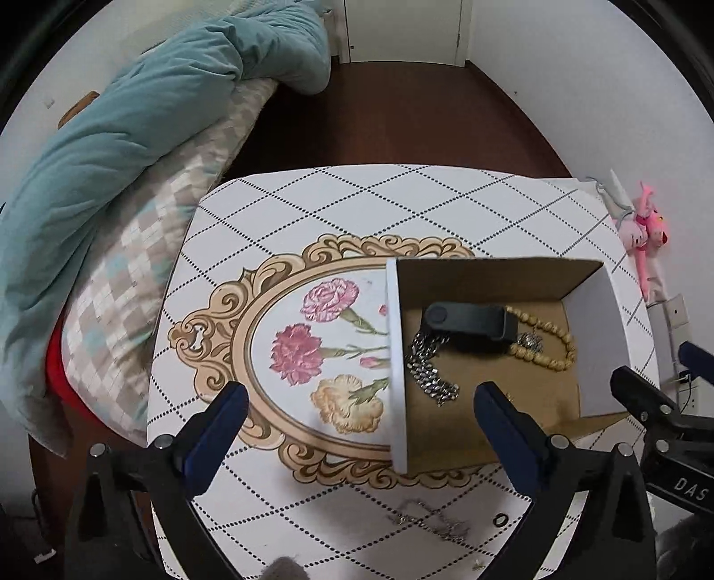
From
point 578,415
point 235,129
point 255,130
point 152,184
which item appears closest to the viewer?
point 578,415

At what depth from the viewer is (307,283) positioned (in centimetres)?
23.4

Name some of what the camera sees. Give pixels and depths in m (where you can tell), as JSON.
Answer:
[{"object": "teal duvet", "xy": [134, 134]}, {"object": "table", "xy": [313, 201], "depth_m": 0.271}, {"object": "open cardboard box", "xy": [397, 357], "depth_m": 0.135}, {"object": "thin chain", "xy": [429, 520]}, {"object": "silver chain", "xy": [429, 375]}, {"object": "black band", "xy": [469, 319]}]

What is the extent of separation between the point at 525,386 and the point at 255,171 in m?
1.100

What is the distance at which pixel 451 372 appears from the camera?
0.196m

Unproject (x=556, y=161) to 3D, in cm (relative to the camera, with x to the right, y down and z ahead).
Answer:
(86.0, -62.2, 84.5)

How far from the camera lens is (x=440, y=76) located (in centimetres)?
127.9

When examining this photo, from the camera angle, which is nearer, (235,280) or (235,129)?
(235,280)

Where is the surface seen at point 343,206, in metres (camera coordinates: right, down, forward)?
(-0.017, -0.099, 0.266)

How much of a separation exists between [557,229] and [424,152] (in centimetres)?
85.4

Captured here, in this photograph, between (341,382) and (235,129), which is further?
(235,129)

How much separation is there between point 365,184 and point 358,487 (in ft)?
0.939

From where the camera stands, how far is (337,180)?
0.922 ft

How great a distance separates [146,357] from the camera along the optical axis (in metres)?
0.237

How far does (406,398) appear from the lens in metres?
0.191

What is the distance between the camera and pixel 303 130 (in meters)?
1.031

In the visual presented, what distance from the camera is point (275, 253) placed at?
0.248m

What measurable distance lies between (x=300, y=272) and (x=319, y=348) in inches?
2.84
